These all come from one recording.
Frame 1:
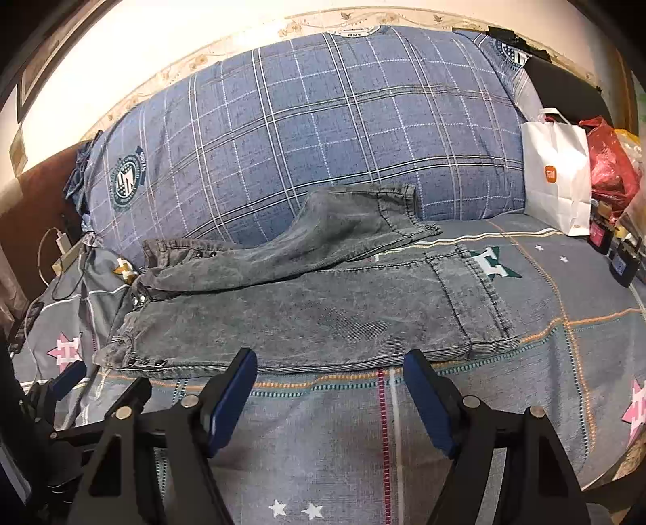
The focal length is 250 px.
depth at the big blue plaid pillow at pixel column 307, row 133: 39.6 cm
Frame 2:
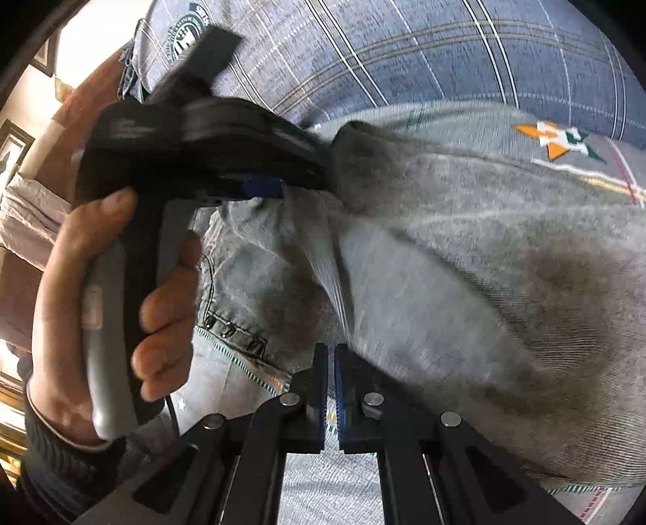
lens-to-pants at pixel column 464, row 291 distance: 11.5 cm
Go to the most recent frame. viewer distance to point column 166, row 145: 6.0 cm
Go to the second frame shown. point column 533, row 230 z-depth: 10.2 cm
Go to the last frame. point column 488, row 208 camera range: 12.2 cm
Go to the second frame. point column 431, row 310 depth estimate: 12.1 cm
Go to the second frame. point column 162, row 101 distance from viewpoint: 5.6 cm
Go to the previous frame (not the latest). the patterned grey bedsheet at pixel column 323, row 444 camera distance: 17.8 cm
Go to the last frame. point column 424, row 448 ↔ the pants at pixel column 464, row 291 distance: 8.2 cm
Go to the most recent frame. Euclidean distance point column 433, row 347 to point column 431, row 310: 1.9 cm
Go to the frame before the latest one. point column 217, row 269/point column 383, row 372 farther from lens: Point column 217, row 269
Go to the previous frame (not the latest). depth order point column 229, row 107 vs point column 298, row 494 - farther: Point column 229, row 107
